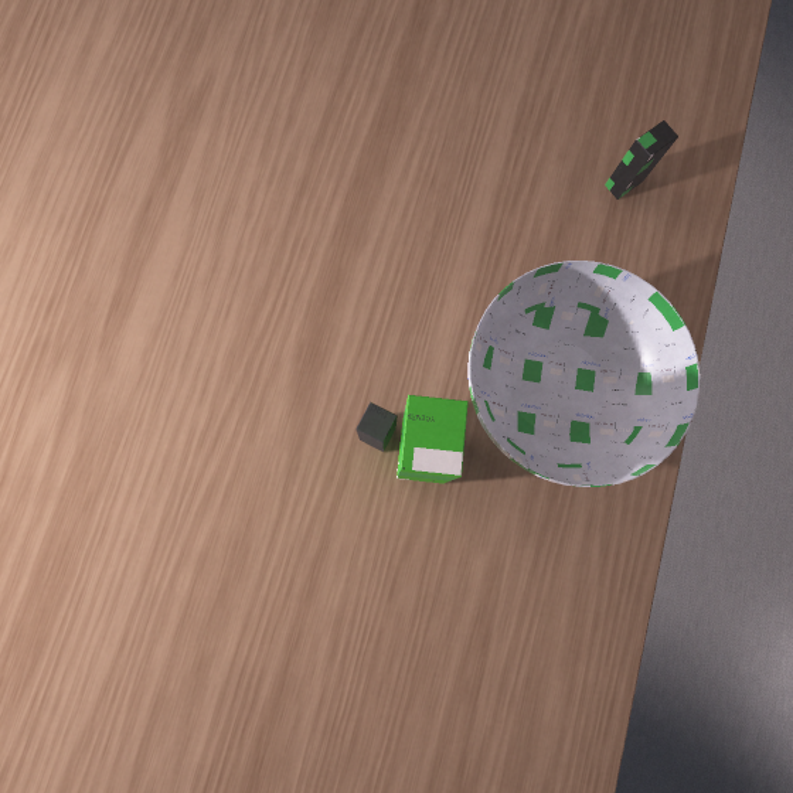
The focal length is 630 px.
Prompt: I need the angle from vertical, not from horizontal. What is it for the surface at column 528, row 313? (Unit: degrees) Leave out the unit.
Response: 44

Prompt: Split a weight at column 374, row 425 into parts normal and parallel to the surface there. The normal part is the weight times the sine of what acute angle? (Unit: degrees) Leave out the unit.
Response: 90

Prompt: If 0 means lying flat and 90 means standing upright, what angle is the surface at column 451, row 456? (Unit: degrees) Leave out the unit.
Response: 0

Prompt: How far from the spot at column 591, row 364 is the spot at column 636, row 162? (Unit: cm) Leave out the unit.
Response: 19.4

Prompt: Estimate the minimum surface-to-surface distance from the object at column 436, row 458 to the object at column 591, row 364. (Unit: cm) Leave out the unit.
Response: 1.6

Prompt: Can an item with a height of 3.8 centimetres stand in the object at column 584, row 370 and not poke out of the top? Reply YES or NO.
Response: YES

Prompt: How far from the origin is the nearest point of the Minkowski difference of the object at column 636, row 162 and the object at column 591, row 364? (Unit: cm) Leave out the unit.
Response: 11.4

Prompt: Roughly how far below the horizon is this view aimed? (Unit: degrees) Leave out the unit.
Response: 80

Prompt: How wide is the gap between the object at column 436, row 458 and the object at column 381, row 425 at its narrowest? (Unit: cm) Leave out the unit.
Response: 0.6

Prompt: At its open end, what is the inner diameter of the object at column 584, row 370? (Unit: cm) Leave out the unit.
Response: 19.5

